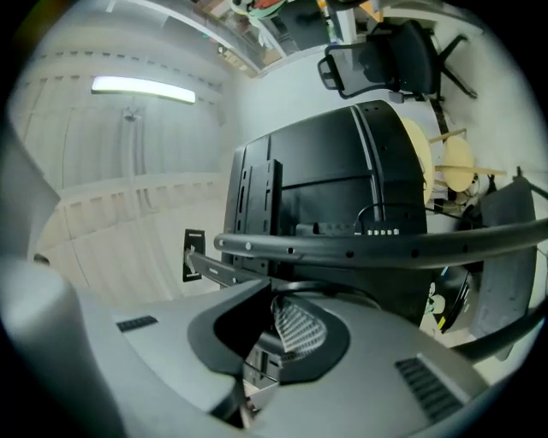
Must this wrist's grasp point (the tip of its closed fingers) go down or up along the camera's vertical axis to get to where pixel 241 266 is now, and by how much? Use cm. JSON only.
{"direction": "down", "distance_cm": 8.2}

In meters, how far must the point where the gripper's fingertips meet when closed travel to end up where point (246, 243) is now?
0.172

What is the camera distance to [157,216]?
4.104ft

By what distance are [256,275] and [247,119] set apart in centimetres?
213.8

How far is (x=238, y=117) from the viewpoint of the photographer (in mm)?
1750

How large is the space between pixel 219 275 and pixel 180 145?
2044 millimetres

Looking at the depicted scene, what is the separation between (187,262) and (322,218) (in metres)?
0.566

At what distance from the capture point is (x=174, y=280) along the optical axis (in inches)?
52.01

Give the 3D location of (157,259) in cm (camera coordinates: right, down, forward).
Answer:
(-137.3, 50.9, 118.9)

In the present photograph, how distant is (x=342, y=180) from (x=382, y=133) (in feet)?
0.552

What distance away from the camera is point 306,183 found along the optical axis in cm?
36.6

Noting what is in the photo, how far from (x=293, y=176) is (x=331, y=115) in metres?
0.271

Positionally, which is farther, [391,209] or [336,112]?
[336,112]

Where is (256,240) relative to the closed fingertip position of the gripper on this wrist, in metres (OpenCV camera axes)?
(-0.028, -0.004, 0.155)

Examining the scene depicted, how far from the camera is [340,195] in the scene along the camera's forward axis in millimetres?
305

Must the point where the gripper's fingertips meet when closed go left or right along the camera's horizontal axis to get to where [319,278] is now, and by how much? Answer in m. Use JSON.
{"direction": "right", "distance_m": 0.114}

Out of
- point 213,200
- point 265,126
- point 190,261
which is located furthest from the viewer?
point 213,200

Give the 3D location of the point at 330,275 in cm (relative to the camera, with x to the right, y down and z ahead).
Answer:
(12.6, 13.2, 25.9)

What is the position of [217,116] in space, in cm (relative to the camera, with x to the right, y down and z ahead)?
(-108.8, -194.3, 200.6)

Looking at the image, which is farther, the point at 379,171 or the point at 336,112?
the point at 336,112

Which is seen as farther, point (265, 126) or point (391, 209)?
point (265, 126)

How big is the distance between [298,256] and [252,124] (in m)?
2.020

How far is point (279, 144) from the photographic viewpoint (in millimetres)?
465

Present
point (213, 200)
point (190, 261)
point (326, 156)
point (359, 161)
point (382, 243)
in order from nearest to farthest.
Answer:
point (382, 243) → point (359, 161) → point (326, 156) → point (190, 261) → point (213, 200)

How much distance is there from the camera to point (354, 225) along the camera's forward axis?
266mm

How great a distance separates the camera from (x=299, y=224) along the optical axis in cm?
33.8

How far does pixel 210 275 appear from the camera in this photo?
39.0cm
